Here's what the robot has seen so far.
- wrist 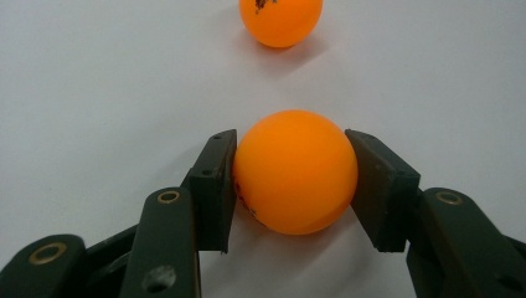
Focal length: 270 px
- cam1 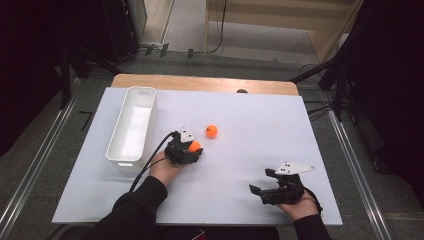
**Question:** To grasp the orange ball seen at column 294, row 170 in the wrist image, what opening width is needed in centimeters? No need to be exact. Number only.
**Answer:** 3

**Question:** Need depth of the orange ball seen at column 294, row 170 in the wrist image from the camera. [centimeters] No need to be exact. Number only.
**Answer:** 7

